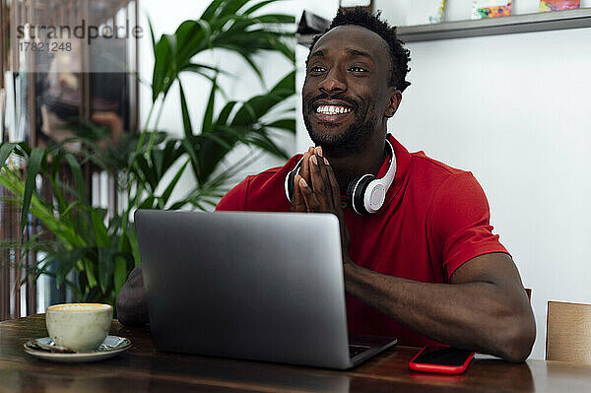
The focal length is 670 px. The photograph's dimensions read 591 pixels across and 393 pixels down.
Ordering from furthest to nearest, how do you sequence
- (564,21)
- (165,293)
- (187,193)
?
(187,193)
(564,21)
(165,293)

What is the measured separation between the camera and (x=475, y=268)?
1.28m

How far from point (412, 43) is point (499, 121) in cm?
39

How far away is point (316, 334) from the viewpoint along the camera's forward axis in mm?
1002

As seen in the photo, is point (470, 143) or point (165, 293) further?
point (470, 143)

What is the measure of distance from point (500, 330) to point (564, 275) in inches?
41.3

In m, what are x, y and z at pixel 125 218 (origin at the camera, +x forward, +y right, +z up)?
(2.67, -0.67, -0.09)

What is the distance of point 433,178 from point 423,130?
2.32 ft

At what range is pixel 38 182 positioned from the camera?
3.14m

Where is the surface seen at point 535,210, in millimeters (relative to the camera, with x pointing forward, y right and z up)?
(2094, 745, -43)

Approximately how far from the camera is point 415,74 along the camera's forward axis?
2.25 meters

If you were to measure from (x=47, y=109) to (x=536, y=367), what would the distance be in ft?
9.27

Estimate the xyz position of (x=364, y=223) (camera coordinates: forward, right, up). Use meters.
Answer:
(1.59, 0.16, -0.06)

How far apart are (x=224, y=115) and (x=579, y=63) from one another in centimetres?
144

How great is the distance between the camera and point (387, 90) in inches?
68.3

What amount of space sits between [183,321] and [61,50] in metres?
2.65

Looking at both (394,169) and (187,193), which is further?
(187,193)

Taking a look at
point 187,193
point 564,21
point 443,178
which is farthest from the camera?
point 187,193

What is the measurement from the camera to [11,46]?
3.26m

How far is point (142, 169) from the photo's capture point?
9.20ft

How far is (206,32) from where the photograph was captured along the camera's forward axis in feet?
8.27

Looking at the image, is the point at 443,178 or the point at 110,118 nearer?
the point at 443,178

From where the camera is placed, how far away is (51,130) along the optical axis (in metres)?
3.30
